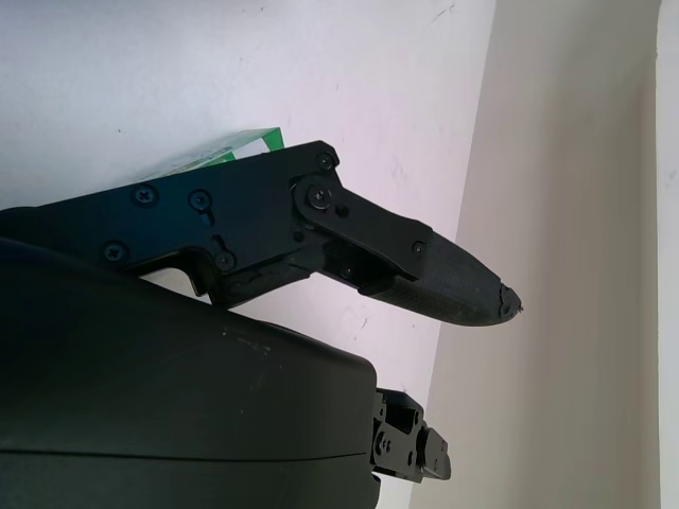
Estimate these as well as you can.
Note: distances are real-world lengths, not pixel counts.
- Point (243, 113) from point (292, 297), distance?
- Roughly 122 mm.
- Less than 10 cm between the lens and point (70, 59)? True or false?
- False
